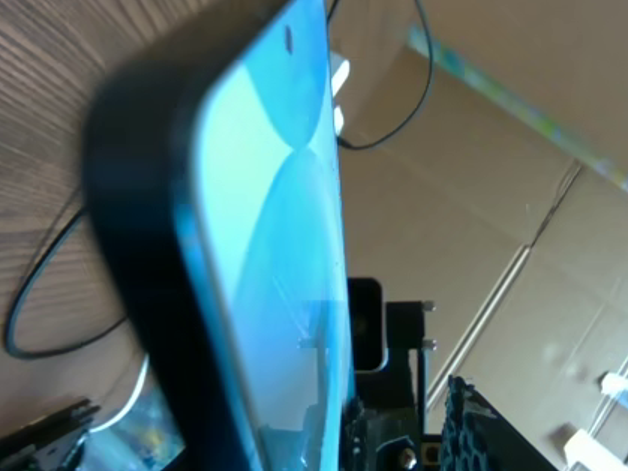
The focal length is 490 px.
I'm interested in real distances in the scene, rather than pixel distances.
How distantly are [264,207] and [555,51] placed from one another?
0.835 meters

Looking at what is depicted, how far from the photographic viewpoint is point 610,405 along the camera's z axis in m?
0.911

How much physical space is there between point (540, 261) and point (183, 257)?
1019 mm

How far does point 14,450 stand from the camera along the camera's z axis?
0.429 metres

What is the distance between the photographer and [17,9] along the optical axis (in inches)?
8.10

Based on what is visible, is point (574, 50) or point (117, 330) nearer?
point (117, 330)

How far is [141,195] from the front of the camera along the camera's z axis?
0.034m

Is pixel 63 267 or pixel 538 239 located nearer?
pixel 63 267

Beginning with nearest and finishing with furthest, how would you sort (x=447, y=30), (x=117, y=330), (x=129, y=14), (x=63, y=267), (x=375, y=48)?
(x=129, y=14) < (x=63, y=267) < (x=117, y=330) < (x=375, y=48) < (x=447, y=30)

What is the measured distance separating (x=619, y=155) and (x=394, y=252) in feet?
1.543

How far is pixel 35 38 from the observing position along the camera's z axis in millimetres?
221

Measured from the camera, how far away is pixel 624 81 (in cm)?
68.9

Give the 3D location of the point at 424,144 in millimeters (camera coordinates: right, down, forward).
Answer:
(227, -185, 976)

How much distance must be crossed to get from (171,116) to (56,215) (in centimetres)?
31.1

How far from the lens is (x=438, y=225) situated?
96.2cm

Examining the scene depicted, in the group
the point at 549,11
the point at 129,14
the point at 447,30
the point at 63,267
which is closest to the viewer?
the point at 129,14

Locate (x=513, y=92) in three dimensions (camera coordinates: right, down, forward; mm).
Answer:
(391, -282, 916)

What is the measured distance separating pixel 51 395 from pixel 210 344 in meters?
0.519

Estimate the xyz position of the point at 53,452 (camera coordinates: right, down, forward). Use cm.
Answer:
(-24.1, 20.2, 48.0)

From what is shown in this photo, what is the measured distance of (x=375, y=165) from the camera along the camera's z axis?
982mm

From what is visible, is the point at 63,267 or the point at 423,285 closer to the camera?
the point at 63,267

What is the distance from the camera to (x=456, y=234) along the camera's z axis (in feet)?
3.144

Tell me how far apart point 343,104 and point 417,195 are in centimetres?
26.8
